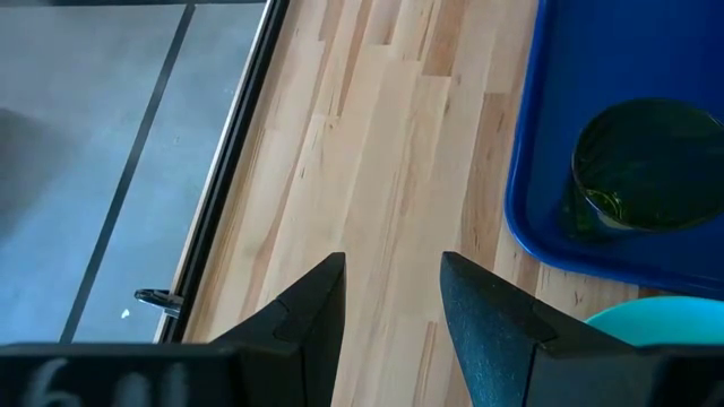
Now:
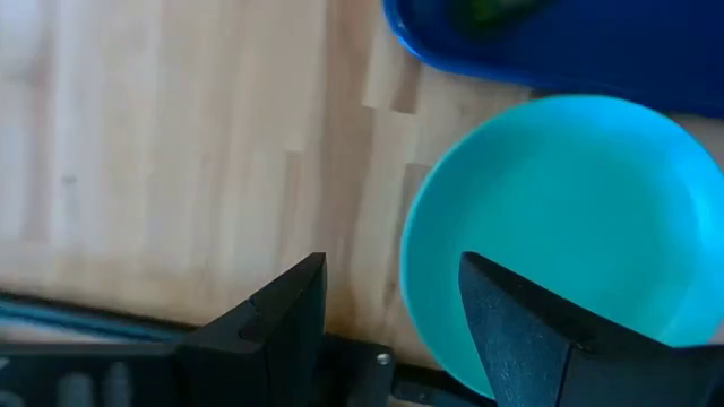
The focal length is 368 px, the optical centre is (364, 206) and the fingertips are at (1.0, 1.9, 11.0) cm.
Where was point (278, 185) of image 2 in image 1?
[418, 349]
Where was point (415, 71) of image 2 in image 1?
[534, 265]
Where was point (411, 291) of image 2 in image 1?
out of view
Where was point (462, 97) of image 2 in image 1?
[576, 288]
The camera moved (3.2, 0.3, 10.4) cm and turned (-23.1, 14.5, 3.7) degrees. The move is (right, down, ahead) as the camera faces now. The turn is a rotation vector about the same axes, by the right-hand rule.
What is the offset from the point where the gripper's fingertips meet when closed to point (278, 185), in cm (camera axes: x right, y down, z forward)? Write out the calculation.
In image 1: (418, 349)
Lens distortion: small
Corrected for the turn = (418, 349) rotated by (23.1, -14.5, -3.7) degrees = (327, 193)
Disparity in x = 327 - 278 = 49 px
Pixels from centre = 327 - 364 = -37 px
Depth = (focal length × move right - pixels from centre × move ahead) / disparity = (368 × 3.2 - (-37) × 10.4) / 49 = (1177.6 - (-384.8)) / 49 = 1562.4 / 49 = 31.9 cm
Right of the camera = (x - centre x) × depth / focal length = (278 - 364) × 31.9 / 368 = -7.5 cm
Down from the camera = (y - centre y) × depth / focal length = (185 - 206) × 31.9 / 368 = -1.8 cm
Offset = (right, down, depth) - fingertips = (-7.5, -1.8, 31.9) - (1.0, 1.9, 11.0) = (-8.5, -3.7, 20.9) cm
Between the fingers? no
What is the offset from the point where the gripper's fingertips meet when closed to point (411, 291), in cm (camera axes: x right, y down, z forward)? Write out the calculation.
In image 1: out of view, so can't triangulate
Depth by eye ≈ 29.6 cm
Right of the camera = (x - centre x) × depth / focal length = (411 - 364) × 29.6 / 368 = 3.8 cm
Down from the camera = (y - centre y) × depth / focal length = (291 - 206) × 29.6 / 368 = 6.8 cm
Offset = (right, down, depth) - fingertips = (3.8, 6.8, 29.6) - (1.0, 1.9, 11.0) = (2.8, 4.9, 18.6) cm
Between the fingers? no
